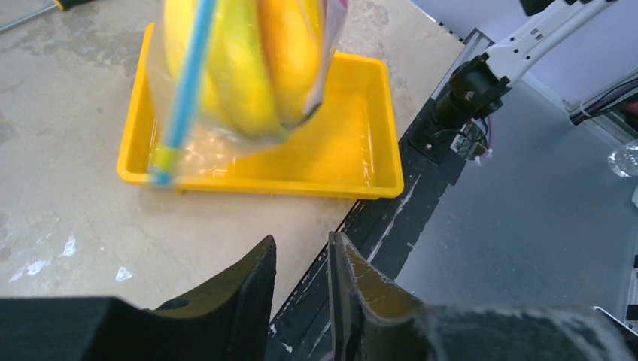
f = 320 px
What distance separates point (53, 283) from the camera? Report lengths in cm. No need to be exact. about 37 centimeters
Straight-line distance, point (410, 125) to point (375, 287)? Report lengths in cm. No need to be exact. about 55 centimeters
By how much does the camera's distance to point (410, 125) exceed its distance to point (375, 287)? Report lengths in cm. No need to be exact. about 51 centimeters
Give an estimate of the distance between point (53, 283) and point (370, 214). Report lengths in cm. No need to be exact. about 41 centimeters
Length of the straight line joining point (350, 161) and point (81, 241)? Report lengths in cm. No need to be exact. about 38 centimeters
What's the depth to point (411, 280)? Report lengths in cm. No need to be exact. about 48 centimeters
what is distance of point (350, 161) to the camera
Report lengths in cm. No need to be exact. about 53 centimeters
